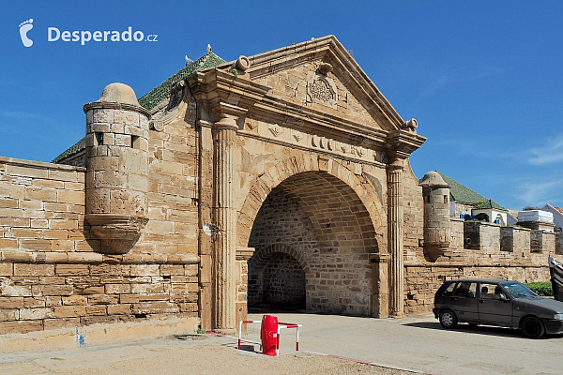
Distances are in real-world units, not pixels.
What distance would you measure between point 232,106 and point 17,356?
5.78 metres

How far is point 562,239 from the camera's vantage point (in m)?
23.9

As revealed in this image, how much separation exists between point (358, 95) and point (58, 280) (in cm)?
901

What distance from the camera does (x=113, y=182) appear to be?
871 centimetres

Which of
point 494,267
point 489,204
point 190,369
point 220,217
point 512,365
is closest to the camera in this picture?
point 190,369

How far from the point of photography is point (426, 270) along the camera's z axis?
624 inches

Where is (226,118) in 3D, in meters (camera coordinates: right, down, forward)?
(-1.09, -1.38, 10.69)

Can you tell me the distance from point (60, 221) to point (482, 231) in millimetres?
14357

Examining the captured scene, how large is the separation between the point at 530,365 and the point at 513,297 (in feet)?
11.1

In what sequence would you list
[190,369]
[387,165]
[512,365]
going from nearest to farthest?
[190,369] < [512,365] < [387,165]

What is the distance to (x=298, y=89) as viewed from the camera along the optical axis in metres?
12.7

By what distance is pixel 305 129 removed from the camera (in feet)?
41.7

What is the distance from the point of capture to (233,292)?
406 inches

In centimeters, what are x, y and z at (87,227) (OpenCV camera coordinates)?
(-315, 65, 871)

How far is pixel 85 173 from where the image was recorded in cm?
880

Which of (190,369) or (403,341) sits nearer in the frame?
(190,369)

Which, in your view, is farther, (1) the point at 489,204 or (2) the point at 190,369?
(1) the point at 489,204

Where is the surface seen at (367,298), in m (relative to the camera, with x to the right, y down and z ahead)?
(2.34, 3.03, 14.60)

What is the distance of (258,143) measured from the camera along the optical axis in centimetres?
1153

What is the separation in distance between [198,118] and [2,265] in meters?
4.46

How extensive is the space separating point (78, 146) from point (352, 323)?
879cm

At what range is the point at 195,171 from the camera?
10438 mm

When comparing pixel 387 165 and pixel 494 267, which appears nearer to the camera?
pixel 387 165
